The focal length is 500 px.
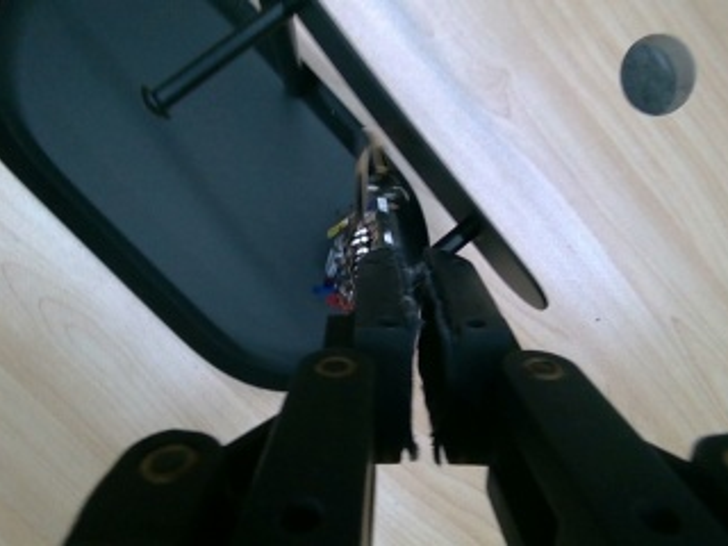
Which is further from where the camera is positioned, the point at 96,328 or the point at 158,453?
the point at 96,328

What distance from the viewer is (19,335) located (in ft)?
0.995

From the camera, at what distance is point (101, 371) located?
0.309 m

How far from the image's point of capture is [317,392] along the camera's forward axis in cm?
6.8

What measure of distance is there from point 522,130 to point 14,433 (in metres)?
0.370

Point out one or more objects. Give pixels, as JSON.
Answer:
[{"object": "charm", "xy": [351, 255]}]

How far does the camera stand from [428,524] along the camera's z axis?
33.0 centimetres

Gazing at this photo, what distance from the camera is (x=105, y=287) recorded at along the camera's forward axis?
0.303 m

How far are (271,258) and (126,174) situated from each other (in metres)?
0.099

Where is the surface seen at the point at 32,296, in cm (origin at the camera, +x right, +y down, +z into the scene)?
(-20.1, 1.5, 30.1)

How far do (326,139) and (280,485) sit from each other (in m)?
0.268

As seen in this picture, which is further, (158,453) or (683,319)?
(683,319)

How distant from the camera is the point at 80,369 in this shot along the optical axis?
30.8 cm

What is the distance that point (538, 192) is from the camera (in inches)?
12.32

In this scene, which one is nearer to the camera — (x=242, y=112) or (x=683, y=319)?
(x=242, y=112)

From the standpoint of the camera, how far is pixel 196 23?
0.286m

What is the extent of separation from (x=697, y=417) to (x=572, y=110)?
0.227 m

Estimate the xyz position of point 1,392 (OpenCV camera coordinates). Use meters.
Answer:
(-0.224, 0.074, 0.306)
